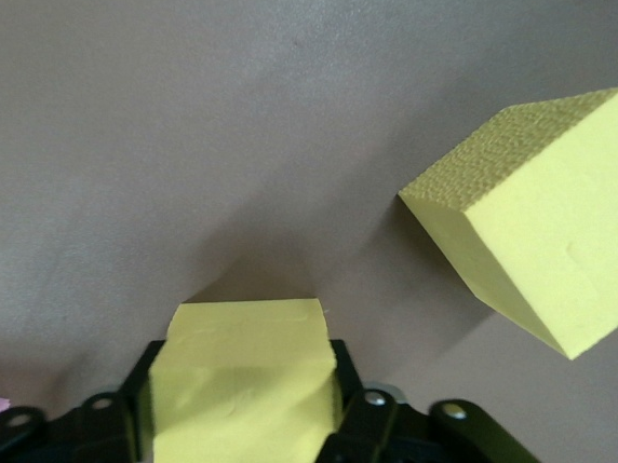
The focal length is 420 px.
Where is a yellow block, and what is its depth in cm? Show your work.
Position in the image: (242, 373)
Edges: (150, 380), (334, 380)
Apparent span = 334 - 150 = 184 px
Actual span ~ 5.6 cm
Depth = focal length * actual span / apparent span = 420 * 5.6 / 184 = 12.8 cm
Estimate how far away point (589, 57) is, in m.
0.18
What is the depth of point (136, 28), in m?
0.17
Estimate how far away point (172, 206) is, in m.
0.18
